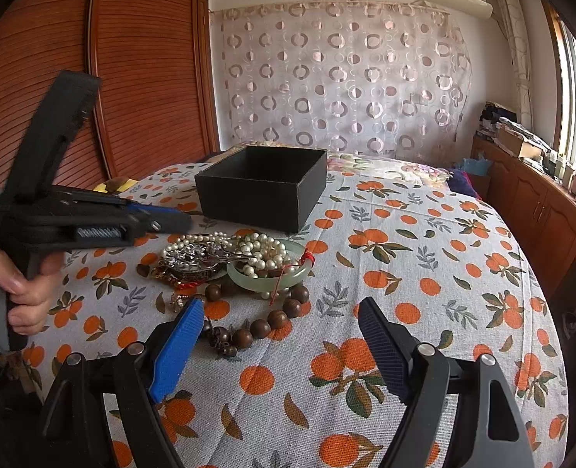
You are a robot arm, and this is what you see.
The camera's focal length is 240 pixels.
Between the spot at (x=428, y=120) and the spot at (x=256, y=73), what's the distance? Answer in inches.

62.7 in

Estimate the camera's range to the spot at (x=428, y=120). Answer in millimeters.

1615 mm

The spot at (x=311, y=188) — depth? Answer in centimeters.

26.1 cm

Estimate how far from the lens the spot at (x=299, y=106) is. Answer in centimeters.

193.7 cm

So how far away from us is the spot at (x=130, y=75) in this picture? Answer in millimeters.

685 mm

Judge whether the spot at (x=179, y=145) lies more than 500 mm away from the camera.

Yes

